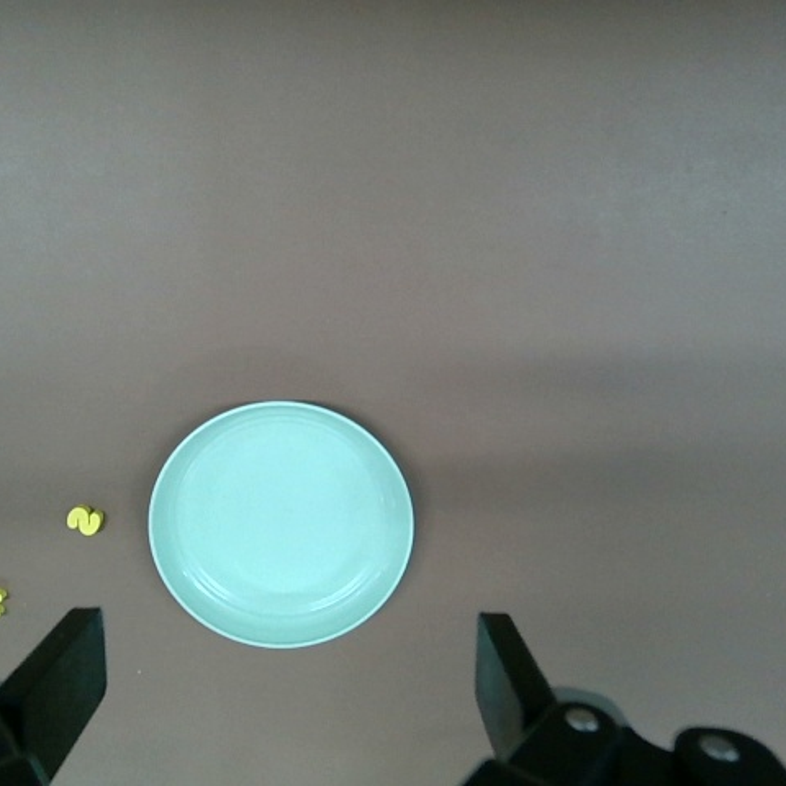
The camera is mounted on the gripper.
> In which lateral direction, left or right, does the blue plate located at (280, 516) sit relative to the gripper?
left
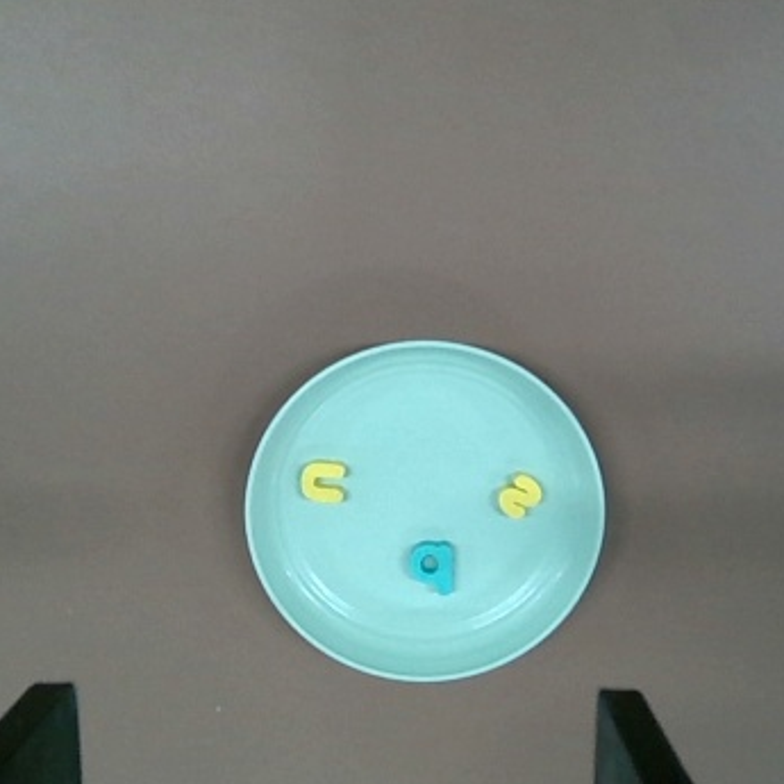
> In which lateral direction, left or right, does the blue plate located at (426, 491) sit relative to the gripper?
right
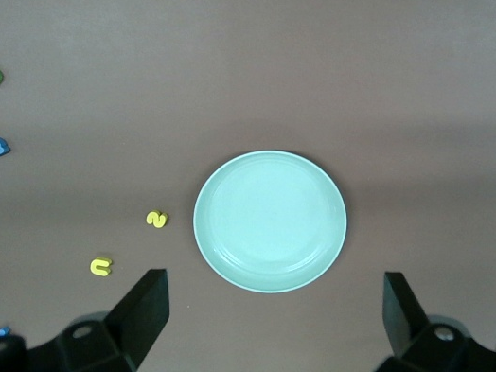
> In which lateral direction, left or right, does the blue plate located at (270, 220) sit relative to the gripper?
left
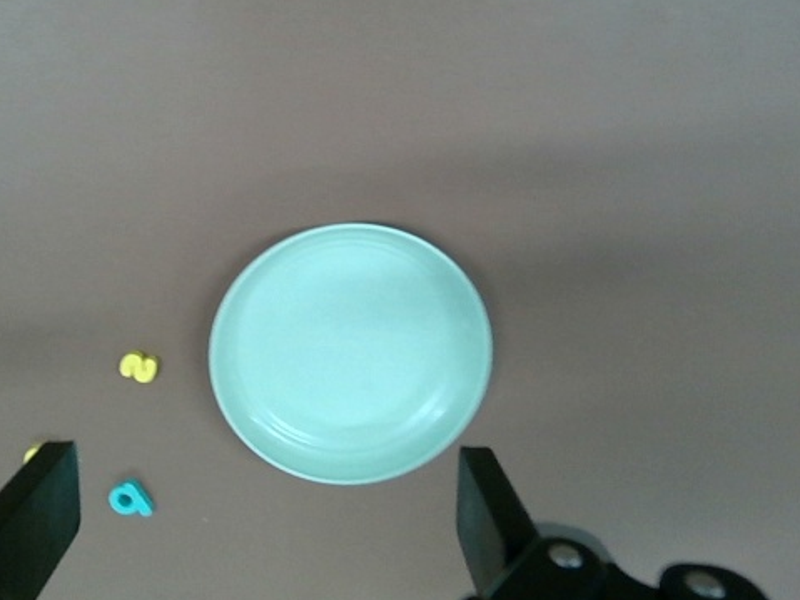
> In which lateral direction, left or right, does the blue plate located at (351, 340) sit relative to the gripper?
right
